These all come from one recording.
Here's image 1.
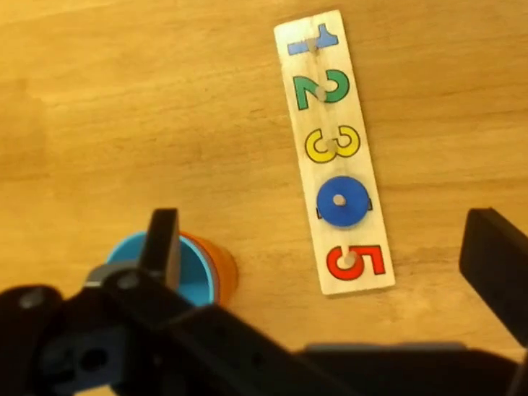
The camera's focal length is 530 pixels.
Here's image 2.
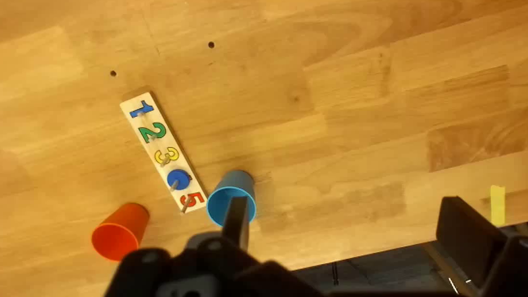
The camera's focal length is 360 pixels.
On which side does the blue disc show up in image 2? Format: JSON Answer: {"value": "left"}
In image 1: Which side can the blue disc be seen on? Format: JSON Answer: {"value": "right"}
